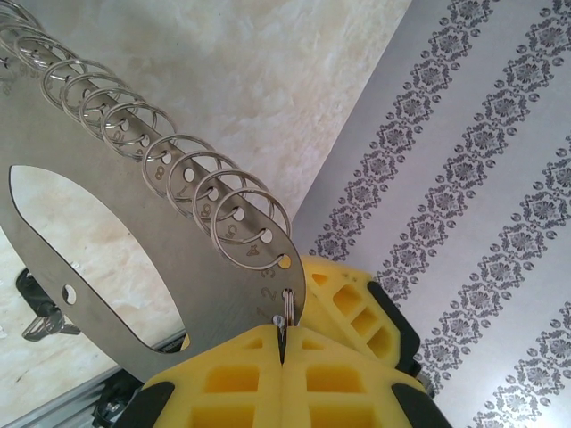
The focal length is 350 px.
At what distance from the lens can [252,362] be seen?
72 mm

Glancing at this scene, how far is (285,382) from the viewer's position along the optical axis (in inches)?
2.54

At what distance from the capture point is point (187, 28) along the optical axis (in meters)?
0.211

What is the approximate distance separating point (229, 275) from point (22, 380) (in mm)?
243

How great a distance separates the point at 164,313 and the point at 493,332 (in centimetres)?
54.2

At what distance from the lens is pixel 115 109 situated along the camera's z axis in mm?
104

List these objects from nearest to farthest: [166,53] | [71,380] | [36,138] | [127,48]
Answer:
[36,138] → [127,48] → [166,53] → [71,380]

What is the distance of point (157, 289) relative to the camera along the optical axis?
346 millimetres

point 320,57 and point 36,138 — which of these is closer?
point 36,138

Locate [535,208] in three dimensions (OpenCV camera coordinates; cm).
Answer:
(41.7, -1.4, 56.4)

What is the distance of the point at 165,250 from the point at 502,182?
625 millimetres

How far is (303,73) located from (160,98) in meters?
0.194

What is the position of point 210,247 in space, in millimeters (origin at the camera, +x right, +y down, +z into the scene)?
(-21, 9, 106)

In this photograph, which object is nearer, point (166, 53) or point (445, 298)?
point (166, 53)

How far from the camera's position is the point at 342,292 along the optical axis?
14.6 centimetres

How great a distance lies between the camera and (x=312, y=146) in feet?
1.671

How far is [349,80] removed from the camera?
0.490m
